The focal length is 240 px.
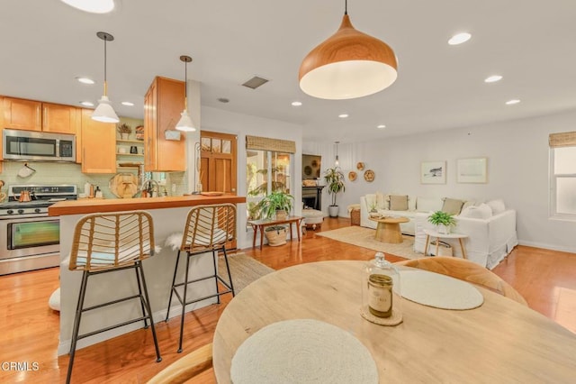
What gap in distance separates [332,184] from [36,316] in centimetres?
698

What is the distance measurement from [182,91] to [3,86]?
2.36 m

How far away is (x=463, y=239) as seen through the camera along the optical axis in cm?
356

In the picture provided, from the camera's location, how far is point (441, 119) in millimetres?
4789

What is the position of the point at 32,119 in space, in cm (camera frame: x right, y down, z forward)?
(-378, -107, 356)

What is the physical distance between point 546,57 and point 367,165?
5.04 m

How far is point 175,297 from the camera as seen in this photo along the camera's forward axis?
88.6 inches

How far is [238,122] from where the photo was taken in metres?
4.33

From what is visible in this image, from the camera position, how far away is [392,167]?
6.77 metres

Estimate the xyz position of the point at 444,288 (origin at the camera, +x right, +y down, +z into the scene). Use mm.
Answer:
(702, 435, 1080)

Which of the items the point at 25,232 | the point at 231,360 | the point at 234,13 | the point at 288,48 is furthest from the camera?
the point at 25,232

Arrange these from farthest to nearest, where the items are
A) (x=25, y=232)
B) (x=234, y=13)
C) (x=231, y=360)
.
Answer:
1. (x=25, y=232)
2. (x=234, y=13)
3. (x=231, y=360)

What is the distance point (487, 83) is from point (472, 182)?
3035 millimetres

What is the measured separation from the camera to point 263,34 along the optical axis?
6.65 ft

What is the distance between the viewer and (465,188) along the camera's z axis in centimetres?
545

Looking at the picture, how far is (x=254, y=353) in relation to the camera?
2.27 feet

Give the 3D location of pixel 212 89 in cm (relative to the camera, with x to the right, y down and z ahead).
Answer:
(-100, -136, 320)

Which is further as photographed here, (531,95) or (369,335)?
(531,95)

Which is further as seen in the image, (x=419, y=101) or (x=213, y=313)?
(x=419, y=101)

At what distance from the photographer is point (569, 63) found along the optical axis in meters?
2.49

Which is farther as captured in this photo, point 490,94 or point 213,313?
point 490,94

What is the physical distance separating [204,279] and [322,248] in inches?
102

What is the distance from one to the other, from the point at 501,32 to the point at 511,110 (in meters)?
3.01
